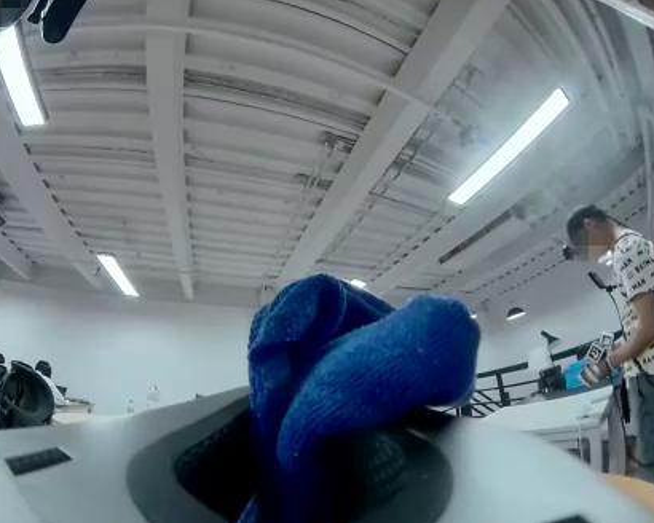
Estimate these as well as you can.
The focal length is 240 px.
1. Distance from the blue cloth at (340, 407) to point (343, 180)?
Approx. 2.17 meters.
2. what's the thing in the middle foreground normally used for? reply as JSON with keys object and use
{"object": "blue cloth", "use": "wiping or drying things"}
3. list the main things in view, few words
blue cloth, person, ceiling lights, white table, ceiling beams
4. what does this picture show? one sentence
A bunched-up blue cloth stands up in the foreground of a white room with ceiling beams and strip lights, while a person stands by a table on the right.
